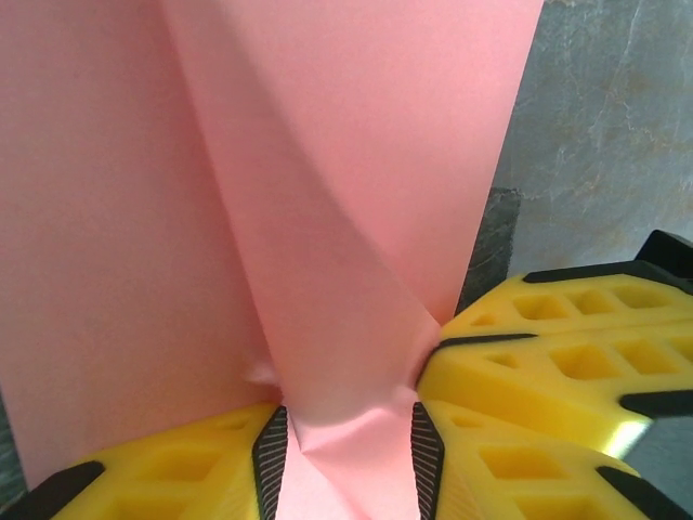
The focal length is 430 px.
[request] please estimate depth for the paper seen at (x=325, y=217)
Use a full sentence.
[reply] The distance between the camera and the paper seen at (x=325, y=217) comes out to 76 mm.
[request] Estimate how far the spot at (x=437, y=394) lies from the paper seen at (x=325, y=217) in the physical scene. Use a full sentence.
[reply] A string stretched from the paper seen at (x=325, y=217) to the spot at (x=437, y=394) would measure 48 mm.
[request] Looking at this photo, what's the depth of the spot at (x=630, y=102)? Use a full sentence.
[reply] From the lens, the spot at (x=630, y=102) is about 145 mm away.
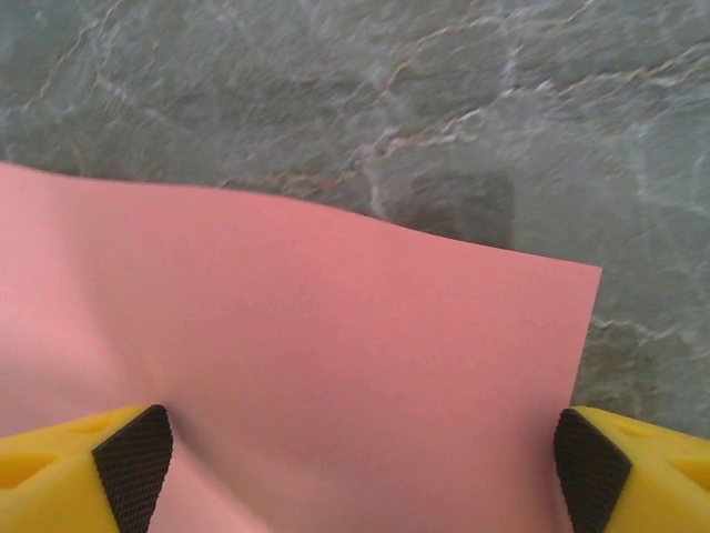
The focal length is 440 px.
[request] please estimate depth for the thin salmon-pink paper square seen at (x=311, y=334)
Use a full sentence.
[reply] The distance between the camera and the thin salmon-pink paper square seen at (x=311, y=334) comes out to 101 mm.
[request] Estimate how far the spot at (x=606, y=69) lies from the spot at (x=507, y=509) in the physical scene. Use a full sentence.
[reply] A string stretched from the spot at (x=507, y=509) to the spot at (x=606, y=69) would measure 96 mm.
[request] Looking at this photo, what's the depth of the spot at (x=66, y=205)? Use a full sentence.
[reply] From the lens, the spot at (x=66, y=205) is about 111 mm away.
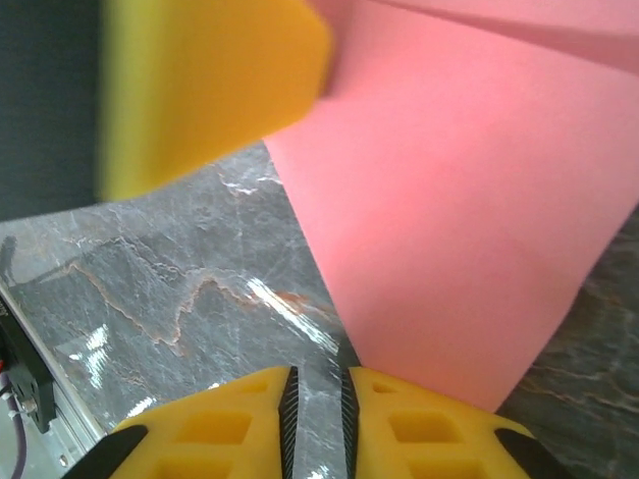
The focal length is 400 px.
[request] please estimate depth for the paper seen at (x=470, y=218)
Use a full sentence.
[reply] The distance between the camera and the paper seen at (x=470, y=218) comes out to 66 mm.
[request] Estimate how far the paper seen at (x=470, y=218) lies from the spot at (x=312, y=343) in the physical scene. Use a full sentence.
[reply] A string stretched from the spot at (x=312, y=343) to the paper seen at (x=470, y=218) would measure 52 mm.
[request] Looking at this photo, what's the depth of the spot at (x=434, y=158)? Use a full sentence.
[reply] From the lens, the spot at (x=434, y=158) is about 68 mm away.
